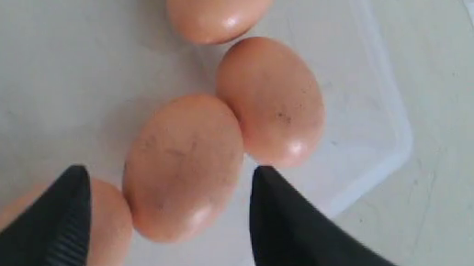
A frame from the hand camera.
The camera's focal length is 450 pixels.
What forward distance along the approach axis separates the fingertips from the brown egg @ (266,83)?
6.7 cm more.
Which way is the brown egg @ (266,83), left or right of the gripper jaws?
Easy: right.
